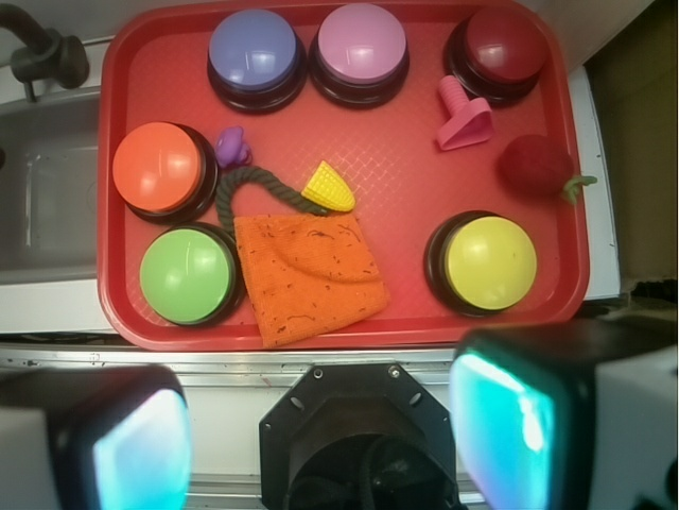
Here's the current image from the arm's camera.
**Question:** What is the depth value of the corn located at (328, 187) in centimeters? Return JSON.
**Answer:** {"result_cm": 27.2}

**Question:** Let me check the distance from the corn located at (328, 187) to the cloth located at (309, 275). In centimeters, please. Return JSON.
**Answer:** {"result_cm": 7.0}

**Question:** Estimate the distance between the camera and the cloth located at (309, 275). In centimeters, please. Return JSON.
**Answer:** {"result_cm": 27.1}

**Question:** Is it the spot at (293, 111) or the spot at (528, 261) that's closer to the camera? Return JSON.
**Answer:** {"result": "spot at (528, 261)"}

